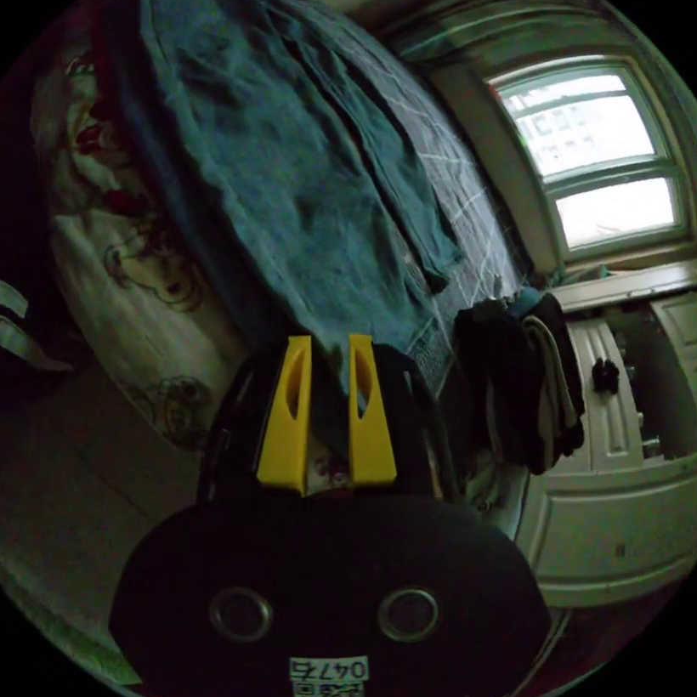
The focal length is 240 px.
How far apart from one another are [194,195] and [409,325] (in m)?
0.286

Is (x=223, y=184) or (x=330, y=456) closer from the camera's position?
(x=223, y=184)

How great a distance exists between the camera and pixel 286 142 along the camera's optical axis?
19.6 centimetres

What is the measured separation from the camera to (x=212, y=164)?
0.138 meters

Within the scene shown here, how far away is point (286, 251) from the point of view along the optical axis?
0.196 metres

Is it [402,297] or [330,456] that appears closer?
[330,456]

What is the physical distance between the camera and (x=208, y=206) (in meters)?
0.144

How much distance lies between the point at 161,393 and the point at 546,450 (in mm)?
556

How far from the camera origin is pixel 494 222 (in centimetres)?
121.0

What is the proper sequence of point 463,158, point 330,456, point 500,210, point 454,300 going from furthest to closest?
point 500,210, point 463,158, point 454,300, point 330,456

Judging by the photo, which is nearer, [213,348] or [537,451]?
[213,348]

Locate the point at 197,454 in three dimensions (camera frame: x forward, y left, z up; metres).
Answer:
(0.151, 0.114, -0.082)

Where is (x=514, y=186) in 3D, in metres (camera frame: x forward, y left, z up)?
(1.410, -1.374, 1.306)

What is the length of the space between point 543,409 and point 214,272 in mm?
498

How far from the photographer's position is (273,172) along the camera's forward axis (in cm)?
18.6

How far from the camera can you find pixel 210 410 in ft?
0.520

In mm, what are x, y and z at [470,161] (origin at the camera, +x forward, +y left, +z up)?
(1162, -811, 1216)

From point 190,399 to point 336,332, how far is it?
13.8cm

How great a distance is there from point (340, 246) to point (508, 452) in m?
0.514

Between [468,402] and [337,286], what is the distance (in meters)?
0.383

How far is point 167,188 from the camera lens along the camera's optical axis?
0.120 meters

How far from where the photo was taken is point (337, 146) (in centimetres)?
24.6

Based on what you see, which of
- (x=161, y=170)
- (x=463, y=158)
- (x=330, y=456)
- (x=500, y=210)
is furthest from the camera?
(x=500, y=210)
